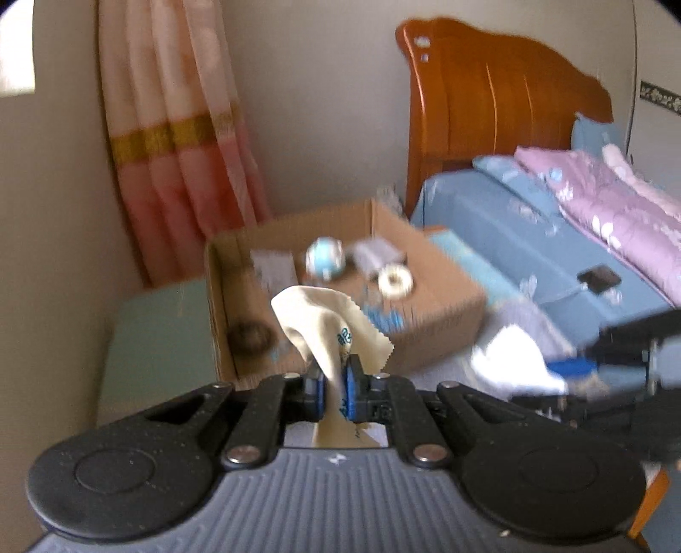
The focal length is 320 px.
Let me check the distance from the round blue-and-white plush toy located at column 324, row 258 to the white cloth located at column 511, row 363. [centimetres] The 3D distance between the round blue-and-white plush toy located at column 324, row 258 and the white cloth located at column 511, row 363 comes to 25.1 centimeters.
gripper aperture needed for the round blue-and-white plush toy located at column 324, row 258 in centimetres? Edge to edge, the round blue-and-white plush toy located at column 324, row 258 spans 5.0 centimeters.
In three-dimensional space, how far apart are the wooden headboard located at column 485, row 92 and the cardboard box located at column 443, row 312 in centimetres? The segment joining the wooden headboard located at column 485, row 92 and the cardboard box located at column 443, row 312 has a length of 117.3 centimeters.
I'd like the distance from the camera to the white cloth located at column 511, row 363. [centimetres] Judging by eye, the white cloth located at column 511, row 363 is 20.5 centimeters from the camera.
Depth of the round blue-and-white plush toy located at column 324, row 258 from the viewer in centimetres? From where the picture was taken, the round blue-and-white plush toy located at column 324, row 258 is about 38.8 centimeters away.
